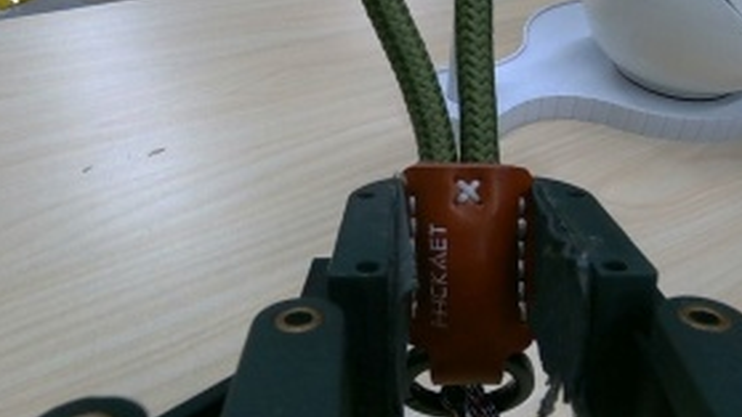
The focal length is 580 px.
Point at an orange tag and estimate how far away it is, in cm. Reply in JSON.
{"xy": [469, 197], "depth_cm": 9.8}
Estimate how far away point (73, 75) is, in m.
0.34
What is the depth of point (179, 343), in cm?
21.0
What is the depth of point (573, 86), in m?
0.34
